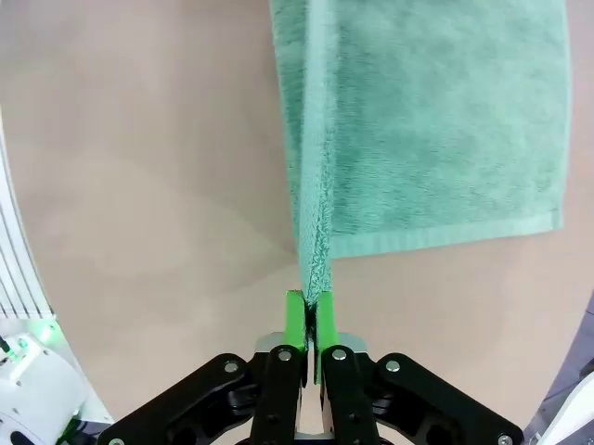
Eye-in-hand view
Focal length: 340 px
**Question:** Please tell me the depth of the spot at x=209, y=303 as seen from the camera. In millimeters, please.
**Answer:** 248 mm

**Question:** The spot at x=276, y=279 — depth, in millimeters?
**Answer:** 246 mm

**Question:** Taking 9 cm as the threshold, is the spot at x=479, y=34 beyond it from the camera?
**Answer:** yes

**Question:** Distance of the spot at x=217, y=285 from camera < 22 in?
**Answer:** yes

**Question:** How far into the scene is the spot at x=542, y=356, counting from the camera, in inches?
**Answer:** 13.0 in

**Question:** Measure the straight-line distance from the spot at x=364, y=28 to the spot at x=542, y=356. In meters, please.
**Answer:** 0.425 m

